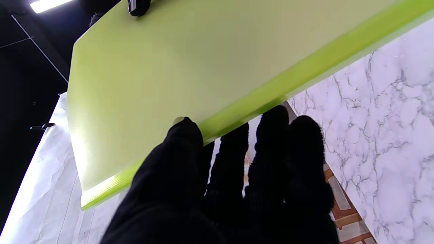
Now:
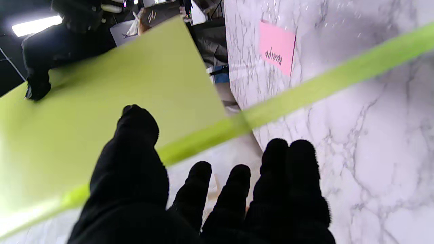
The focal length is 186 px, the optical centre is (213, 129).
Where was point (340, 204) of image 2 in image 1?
[406, 158]
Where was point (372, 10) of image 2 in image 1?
out of view
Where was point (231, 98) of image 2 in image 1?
hidden
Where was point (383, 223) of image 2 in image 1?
out of view
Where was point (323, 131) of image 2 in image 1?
[392, 75]
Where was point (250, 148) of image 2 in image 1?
hidden
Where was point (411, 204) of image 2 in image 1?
out of view
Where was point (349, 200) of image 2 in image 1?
[420, 152]
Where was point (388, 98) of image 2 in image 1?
out of view
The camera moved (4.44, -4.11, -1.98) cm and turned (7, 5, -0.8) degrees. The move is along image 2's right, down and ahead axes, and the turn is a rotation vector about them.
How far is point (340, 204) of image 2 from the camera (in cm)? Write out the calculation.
Match in image 1: (406, 158)
Lens distortion: too large to triangulate
Depth by eye ≈ 28.7 cm
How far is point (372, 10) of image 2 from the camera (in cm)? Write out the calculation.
Match in image 1: out of view, so can't triangulate
Depth by eye ≈ 17.7 cm
